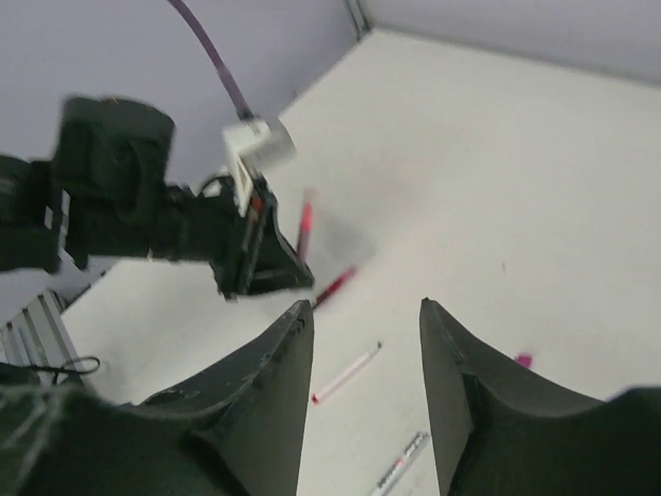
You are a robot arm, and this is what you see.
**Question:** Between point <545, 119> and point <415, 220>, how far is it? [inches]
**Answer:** About 8.1 inches apart.

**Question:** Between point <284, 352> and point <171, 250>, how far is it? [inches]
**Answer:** About 12.1 inches apart.

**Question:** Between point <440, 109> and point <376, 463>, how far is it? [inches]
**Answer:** About 18.2 inches apart.

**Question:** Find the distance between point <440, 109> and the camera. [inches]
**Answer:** About 24.8 inches from the camera.

